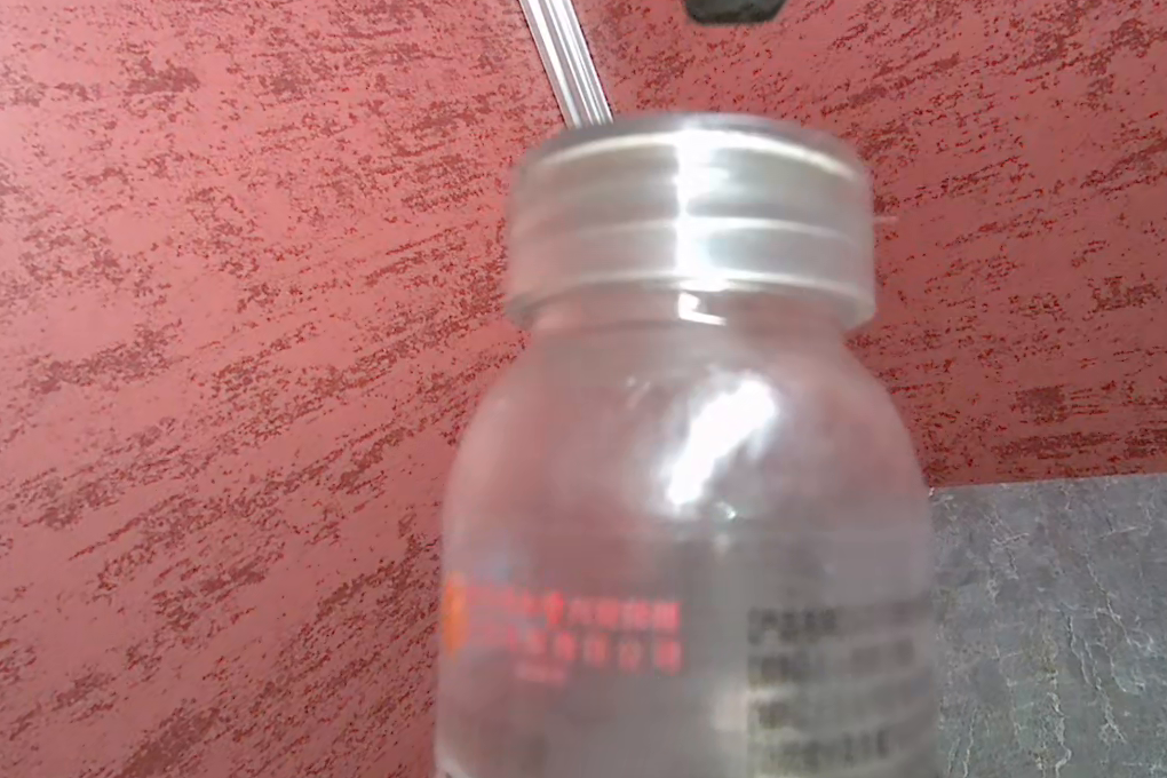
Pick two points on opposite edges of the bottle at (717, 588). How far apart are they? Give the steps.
Actual span: about 4.4 cm
Opposite edges: (443, 588), (930, 588)
Span in the image = 930 - 443 = 487 px
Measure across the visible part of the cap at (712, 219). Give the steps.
Actual span: about 3.6 cm
Opposite edges: (510, 218), (871, 220)
Span in the image = sqrt((871 - 510)^2 + (220 - 218)^2) = 361 px
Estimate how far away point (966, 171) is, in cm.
60.5
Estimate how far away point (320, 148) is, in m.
0.554
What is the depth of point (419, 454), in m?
0.581
